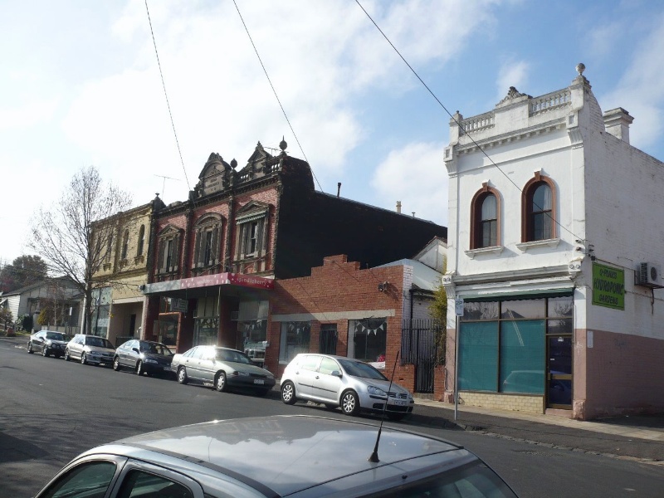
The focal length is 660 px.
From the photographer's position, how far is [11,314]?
69.1 metres

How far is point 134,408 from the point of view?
14391 mm

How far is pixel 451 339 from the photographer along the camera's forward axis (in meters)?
20.8

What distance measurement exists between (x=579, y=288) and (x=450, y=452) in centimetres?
1613

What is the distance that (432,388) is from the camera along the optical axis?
2178 centimetres

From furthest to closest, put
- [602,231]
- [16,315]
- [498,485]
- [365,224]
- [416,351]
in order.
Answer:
[16,315] → [365,224] → [416,351] → [602,231] → [498,485]

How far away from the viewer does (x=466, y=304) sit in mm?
20781

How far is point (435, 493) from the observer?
2.56 metres

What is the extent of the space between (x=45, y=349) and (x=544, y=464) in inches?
1222

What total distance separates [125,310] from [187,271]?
388 inches

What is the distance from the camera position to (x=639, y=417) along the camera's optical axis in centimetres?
1841

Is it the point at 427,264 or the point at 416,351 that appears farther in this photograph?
the point at 427,264

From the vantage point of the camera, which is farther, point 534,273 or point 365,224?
point 365,224

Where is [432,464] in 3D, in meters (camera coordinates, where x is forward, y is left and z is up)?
(2.67, -0.41, -0.88)

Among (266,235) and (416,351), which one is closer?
(416,351)

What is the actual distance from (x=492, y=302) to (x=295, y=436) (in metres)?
18.0

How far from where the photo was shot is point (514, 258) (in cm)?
1973

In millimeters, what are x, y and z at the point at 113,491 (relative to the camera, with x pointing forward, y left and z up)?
(2795, 932, -1035)

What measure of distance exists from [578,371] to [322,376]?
22.3 feet

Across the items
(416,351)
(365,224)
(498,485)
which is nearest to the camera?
(498,485)

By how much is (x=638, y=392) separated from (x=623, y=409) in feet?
3.28

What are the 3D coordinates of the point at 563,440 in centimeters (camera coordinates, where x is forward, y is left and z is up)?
(1381, -489, -403)

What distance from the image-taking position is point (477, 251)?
20.7 metres
